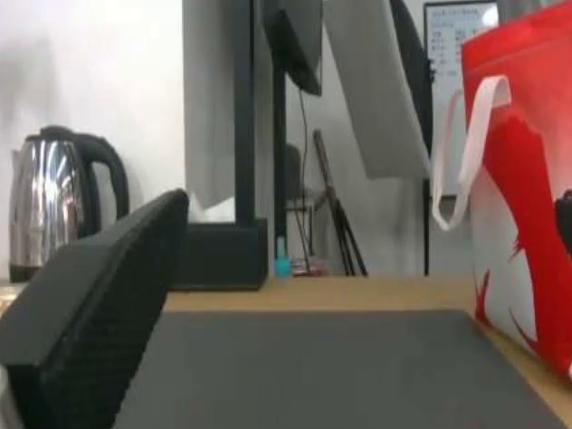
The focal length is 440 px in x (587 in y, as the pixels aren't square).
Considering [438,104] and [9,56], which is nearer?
[9,56]

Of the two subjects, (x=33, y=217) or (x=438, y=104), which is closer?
(x=33, y=217)

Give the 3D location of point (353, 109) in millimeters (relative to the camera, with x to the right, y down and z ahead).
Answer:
(341, -389, 2154)

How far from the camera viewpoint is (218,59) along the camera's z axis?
3.670ft

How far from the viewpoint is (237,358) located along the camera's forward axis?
21.43 inches

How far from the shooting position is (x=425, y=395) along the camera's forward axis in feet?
1.402

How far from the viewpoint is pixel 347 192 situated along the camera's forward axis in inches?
125.49

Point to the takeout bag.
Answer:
[547,195]

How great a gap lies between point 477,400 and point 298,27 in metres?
0.741

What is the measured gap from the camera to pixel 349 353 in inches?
21.23

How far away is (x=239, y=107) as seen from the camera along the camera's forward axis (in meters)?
1.052

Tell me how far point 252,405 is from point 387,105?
5.263 feet

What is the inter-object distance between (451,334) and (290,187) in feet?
4.845

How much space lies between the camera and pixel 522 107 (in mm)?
415

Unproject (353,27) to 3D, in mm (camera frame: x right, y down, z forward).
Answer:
(292, -597, 1842)

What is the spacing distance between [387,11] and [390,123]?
42.0 centimetres

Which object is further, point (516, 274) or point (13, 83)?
point (13, 83)

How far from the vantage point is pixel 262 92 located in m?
1.541
